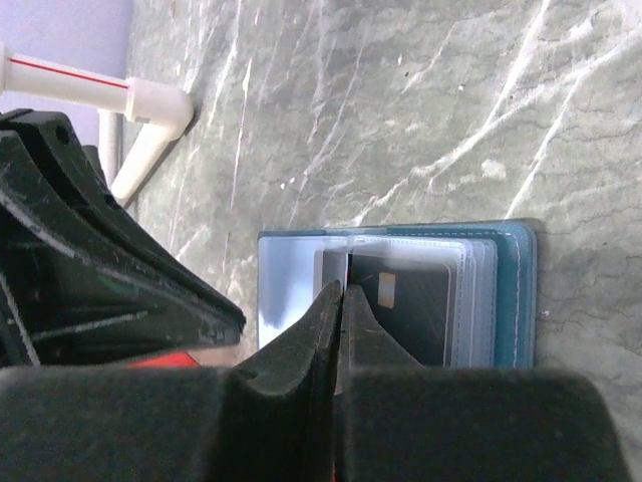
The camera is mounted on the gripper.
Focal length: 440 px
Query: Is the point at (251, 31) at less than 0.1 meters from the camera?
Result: No.
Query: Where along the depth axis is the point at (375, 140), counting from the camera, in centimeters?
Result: Maybe 17.0 centimeters.
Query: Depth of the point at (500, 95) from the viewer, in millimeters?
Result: Around 122 millimeters.
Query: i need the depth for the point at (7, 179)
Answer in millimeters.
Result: Estimated at 154 millimeters.
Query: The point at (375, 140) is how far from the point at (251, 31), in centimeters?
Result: Approximately 15.8 centimeters.
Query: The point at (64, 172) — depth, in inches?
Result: Maybe 7.1 inches.
